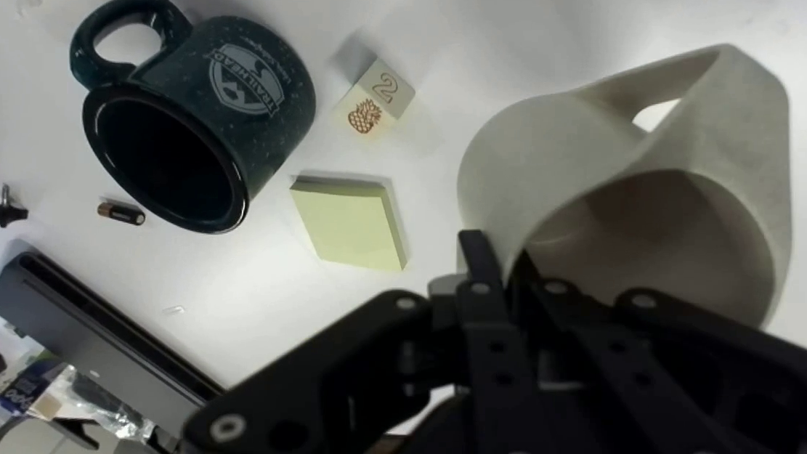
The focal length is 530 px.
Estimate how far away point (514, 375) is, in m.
0.091
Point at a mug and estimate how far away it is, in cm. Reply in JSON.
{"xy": [200, 117], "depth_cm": 26.8}
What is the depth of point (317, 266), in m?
0.490
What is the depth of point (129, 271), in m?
0.654
